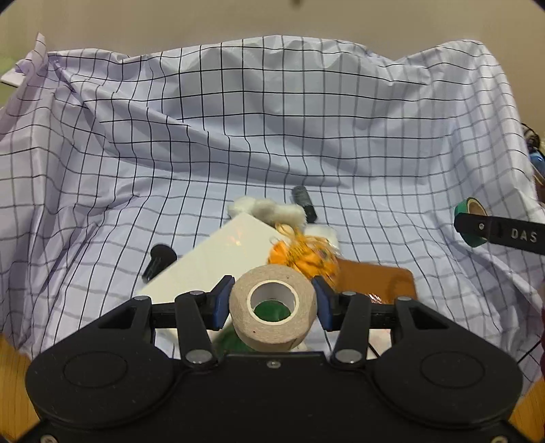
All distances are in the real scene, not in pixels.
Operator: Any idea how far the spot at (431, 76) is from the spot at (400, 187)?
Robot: About 23.5cm, straight-line.
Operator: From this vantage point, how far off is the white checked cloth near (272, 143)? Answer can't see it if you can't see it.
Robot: Maybe 41.1cm.
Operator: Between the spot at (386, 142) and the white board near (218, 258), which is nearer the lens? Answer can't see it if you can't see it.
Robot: The white board near (218, 258) is in front.
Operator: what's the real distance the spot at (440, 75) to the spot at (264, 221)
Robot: 42.6cm or so.
